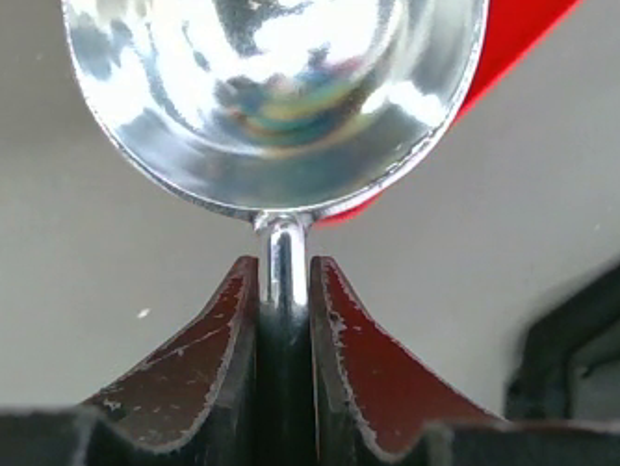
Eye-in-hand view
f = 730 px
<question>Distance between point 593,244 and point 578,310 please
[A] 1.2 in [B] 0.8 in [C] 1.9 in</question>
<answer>[A] 1.2 in</answer>
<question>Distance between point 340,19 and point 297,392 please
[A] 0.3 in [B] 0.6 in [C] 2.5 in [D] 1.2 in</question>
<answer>[C] 2.5 in</answer>
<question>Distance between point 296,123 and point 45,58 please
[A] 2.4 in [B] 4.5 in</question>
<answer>[B] 4.5 in</answer>
